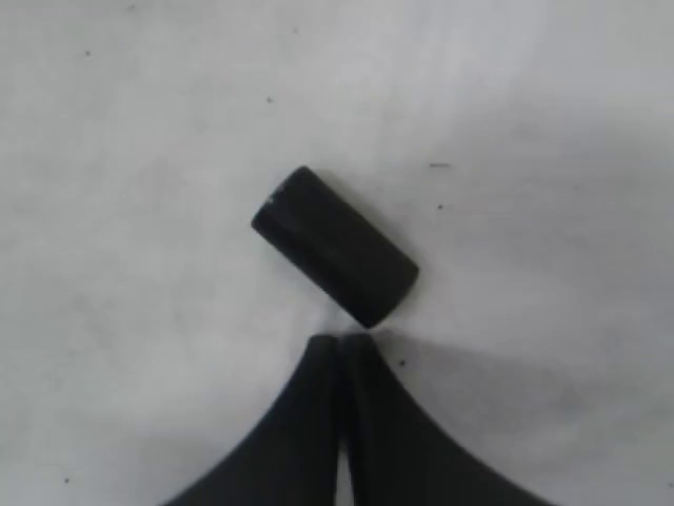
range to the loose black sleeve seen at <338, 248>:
111 mm
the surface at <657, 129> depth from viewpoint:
123 mm
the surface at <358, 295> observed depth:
112 mm
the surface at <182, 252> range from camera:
126 mm
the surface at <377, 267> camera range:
112 mm
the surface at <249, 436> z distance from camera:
77 mm
